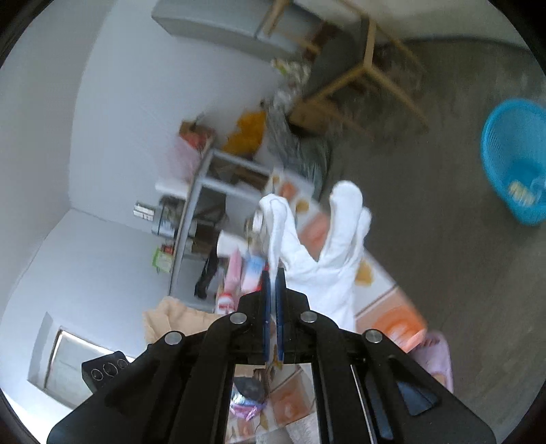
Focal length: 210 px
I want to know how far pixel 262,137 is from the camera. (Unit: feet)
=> It's 5.6 feet away.
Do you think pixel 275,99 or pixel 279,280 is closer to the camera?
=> Pixel 279,280 is nearer the lens.
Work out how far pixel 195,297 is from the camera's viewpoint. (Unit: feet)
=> Its depth is about 6.1 feet.
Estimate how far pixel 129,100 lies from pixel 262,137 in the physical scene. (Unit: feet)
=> ~5.4 feet
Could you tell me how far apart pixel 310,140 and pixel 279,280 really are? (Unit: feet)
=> approx 4.3 feet
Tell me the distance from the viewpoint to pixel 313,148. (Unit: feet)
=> That's 4.0 feet.
